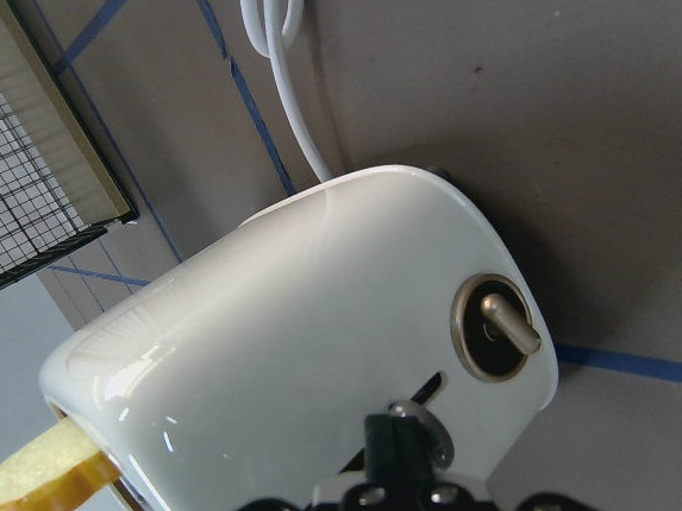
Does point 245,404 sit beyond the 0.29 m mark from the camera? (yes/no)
no
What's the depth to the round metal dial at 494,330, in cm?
Roughly 19.6 cm.
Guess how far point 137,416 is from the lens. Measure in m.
Point 137,416 sits about 0.158 m away.
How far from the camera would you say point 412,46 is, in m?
I'd estimate 0.213 m.
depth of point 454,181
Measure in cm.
I'd say 23.4 cm.
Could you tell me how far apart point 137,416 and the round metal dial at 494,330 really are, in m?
Just about 0.120 m.
